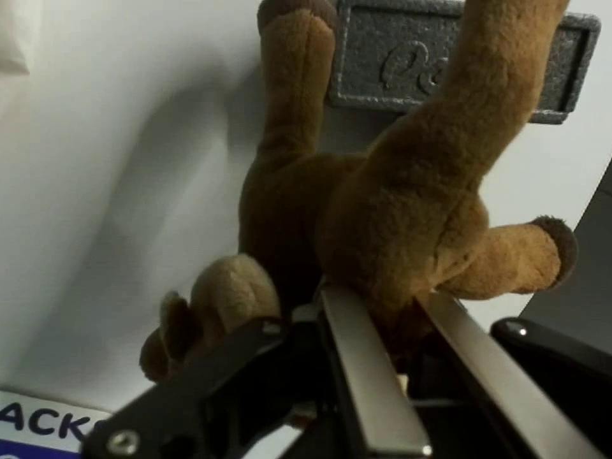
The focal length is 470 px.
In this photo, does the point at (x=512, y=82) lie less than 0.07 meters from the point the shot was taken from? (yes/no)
No
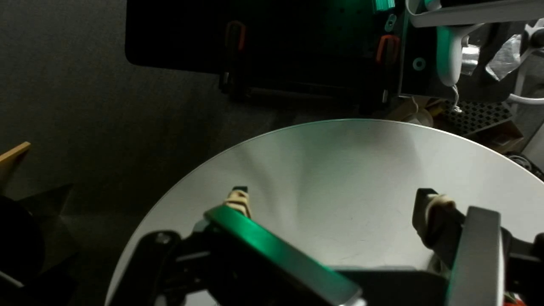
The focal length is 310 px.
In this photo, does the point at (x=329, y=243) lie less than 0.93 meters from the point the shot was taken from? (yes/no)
Yes
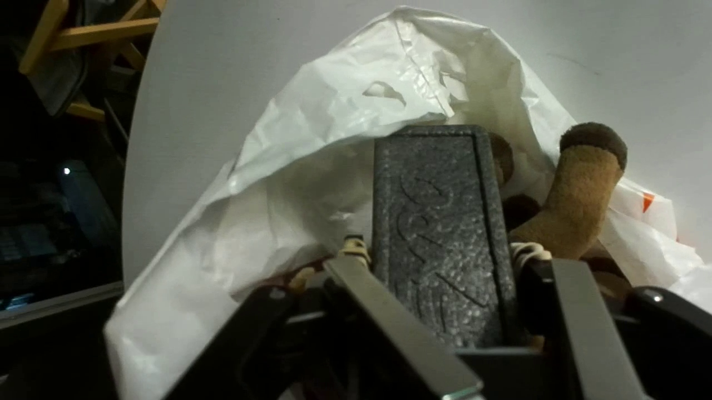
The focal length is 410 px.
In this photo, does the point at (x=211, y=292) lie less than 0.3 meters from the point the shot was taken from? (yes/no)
Yes
